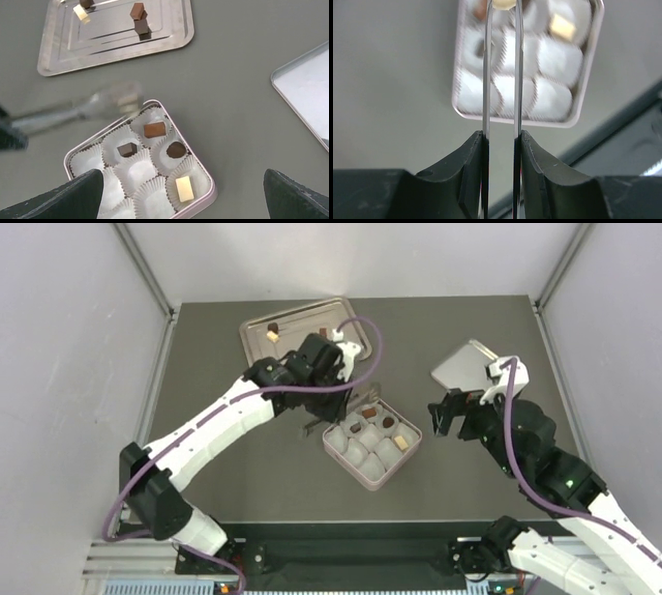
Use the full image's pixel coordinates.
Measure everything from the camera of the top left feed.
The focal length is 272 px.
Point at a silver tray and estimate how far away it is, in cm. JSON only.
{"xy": [106, 38], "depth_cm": 58.9}
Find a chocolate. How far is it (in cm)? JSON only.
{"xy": [137, 10], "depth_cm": 58.2}
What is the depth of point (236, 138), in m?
0.440
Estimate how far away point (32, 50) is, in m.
0.625
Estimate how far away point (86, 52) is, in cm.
58.5
